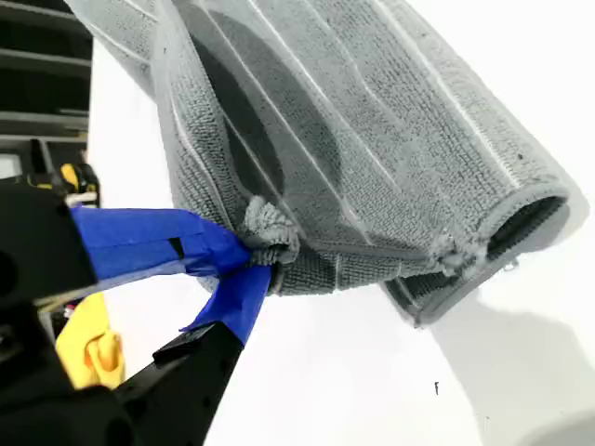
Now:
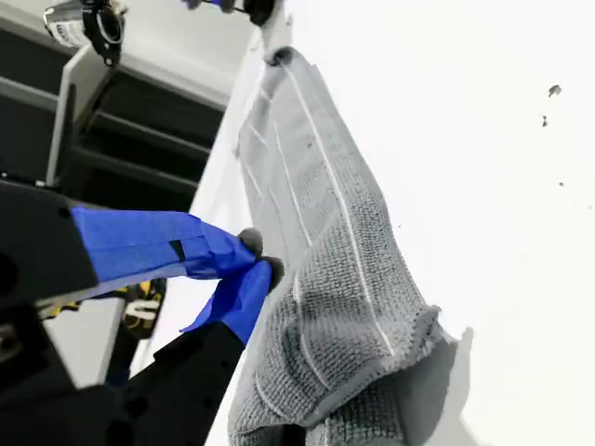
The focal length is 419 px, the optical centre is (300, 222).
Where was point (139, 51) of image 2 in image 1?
out of view
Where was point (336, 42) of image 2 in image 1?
out of view
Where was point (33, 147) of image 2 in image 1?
out of view
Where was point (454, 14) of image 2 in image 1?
out of view
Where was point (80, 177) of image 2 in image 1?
out of view
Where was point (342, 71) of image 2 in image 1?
out of view
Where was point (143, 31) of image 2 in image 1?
out of view
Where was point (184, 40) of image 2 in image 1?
out of view
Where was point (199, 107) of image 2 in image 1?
out of view
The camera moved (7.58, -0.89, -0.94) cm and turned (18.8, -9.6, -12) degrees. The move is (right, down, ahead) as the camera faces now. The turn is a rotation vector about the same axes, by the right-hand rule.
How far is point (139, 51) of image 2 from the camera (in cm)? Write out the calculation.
In image 1: out of view, so can't triangulate
Depth ≈ 206.6 cm
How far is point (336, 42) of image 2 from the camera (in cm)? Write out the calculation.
In image 1: out of view, so can't triangulate
Depth ≈ 28.9 cm
